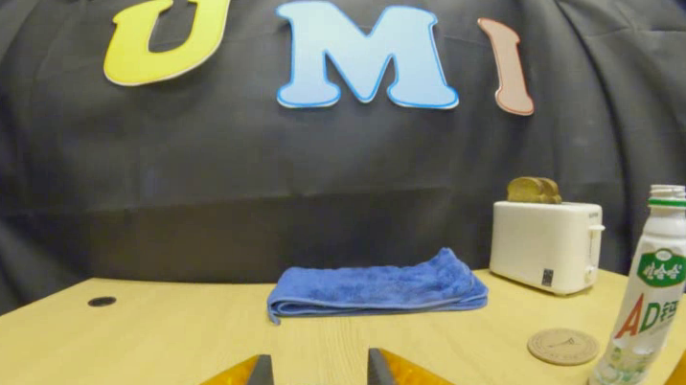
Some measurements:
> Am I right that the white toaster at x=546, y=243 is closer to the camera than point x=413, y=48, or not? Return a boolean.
True
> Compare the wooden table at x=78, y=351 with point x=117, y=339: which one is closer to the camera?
The wooden table at x=78, y=351 is closest.
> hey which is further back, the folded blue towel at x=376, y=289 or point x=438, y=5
Point x=438, y=5 is deeper.
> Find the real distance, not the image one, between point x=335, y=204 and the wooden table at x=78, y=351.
The distance is about 52.1 centimeters.
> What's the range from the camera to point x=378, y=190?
Roughly 59.9 centimeters.
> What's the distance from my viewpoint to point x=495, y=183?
Its depth is about 64.2 centimeters.
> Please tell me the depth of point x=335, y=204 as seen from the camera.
The depth is 58.9 centimeters.
